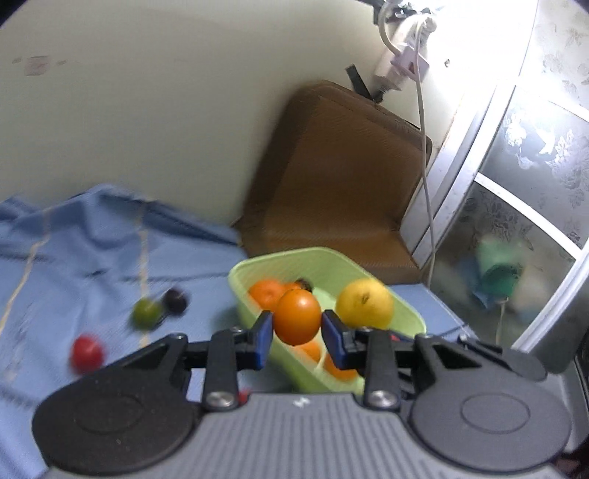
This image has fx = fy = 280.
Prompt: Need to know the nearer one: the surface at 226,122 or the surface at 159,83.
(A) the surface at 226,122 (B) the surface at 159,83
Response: B

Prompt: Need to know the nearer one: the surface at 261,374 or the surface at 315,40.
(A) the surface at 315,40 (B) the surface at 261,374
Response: B

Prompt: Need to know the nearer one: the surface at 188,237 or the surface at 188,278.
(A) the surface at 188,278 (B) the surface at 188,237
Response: A

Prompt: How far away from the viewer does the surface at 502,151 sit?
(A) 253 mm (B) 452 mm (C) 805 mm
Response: B

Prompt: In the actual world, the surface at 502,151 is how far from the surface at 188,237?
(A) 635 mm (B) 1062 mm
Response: A

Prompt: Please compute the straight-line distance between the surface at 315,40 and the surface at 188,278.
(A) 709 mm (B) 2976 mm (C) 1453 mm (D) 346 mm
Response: D

